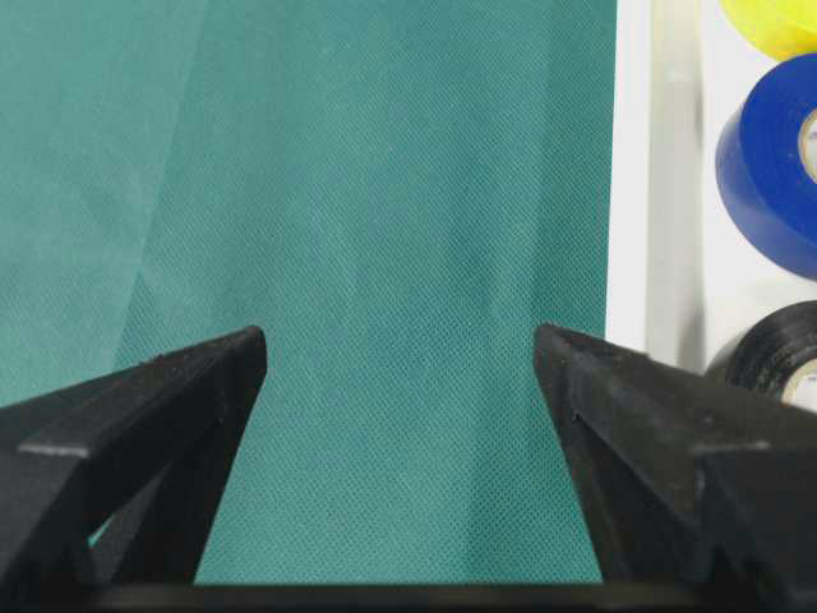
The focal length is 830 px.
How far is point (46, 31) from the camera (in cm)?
27.9
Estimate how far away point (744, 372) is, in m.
0.231
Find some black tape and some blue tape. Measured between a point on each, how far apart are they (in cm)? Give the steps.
Black tape: pixel (761, 363), depth ≈ 23.2 cm
Blue tape: pixel (767, 188), depth ≈ 24.9 cm
Difference across the image ≈ 5.2 cm
Depth difference = 24.9 - 23.2 = 1.7 cm
Distance = sqrt(difference across the image^2 + depth difference^2) = sqrt(5.2^2 + 1.7^2) = 5.5 cm
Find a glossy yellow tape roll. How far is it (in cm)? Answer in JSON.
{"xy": [781, 26], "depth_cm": 27.6}
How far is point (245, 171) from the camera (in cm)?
26.6
